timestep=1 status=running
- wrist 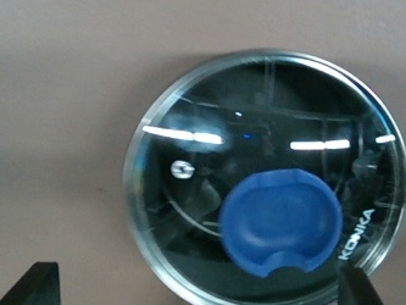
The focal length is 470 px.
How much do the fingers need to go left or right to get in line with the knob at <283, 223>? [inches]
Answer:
1.5 inches right.
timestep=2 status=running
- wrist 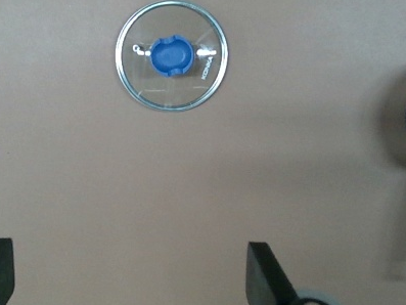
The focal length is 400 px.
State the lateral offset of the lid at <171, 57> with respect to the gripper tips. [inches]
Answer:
1.3 inches right.
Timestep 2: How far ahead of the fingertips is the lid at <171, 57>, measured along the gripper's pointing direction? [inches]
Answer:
16.3 inches.
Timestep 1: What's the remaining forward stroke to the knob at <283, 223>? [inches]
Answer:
3.0 inches.
